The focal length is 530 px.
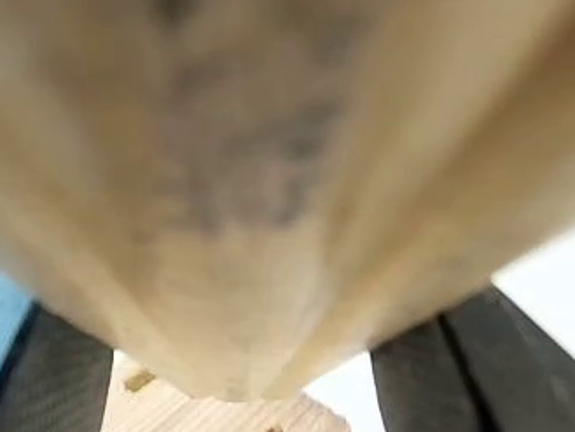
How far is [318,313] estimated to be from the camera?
7.1 centimetres

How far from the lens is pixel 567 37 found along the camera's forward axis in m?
0.043

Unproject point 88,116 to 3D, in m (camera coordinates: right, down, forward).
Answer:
(-0.017, -0.009, 0.044)

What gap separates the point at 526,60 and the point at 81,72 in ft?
0.118

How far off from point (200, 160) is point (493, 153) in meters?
0.027

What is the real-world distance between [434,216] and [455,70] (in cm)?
1.8

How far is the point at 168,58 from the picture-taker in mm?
40

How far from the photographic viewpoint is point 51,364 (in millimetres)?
67

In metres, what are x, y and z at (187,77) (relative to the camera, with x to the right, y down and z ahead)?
(-0.008, -0.011, 0.041)

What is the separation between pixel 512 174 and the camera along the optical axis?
52mm

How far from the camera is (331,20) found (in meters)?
0.039

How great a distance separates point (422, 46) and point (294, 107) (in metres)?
0.011

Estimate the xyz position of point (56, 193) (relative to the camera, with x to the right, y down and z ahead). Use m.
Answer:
(-0.023, -0.002, 0.051)

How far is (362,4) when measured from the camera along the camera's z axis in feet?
0.126

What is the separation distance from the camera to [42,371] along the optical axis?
0.214 feet

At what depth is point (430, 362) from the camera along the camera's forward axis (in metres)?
0.069
